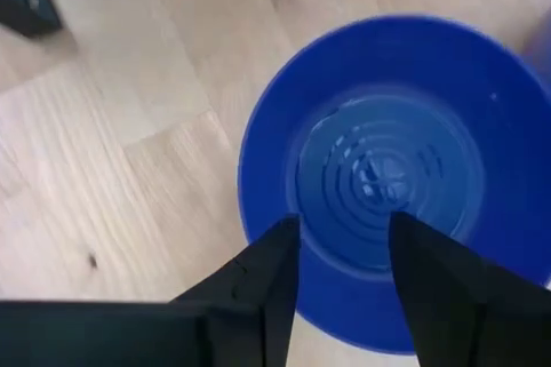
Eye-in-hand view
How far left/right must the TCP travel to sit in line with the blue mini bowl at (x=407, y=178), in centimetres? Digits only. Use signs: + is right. 3.7
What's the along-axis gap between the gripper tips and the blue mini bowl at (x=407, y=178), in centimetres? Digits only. 6.6
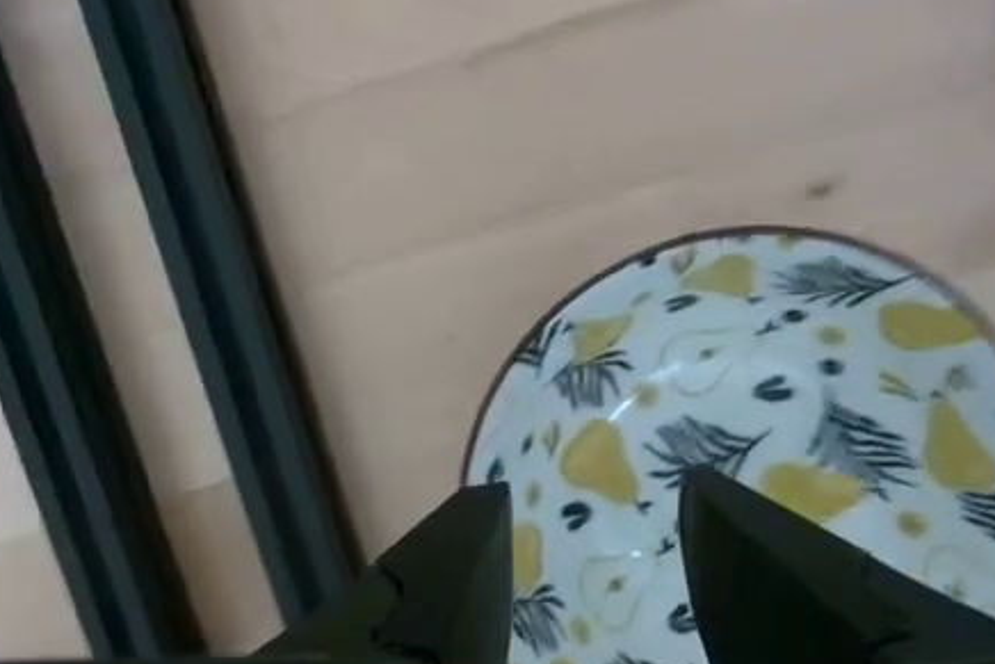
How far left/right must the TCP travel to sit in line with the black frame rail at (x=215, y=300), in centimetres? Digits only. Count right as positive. -8.6
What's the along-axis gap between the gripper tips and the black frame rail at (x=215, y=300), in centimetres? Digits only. 8.0
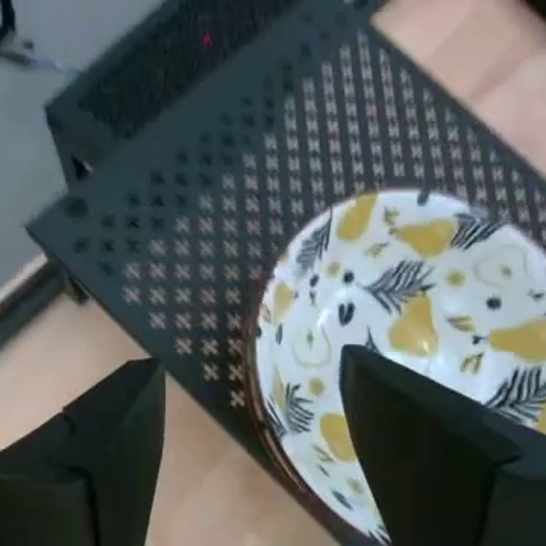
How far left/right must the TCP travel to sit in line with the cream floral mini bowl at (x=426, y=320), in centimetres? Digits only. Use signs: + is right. 9.1
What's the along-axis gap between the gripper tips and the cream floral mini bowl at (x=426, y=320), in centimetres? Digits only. 10.6
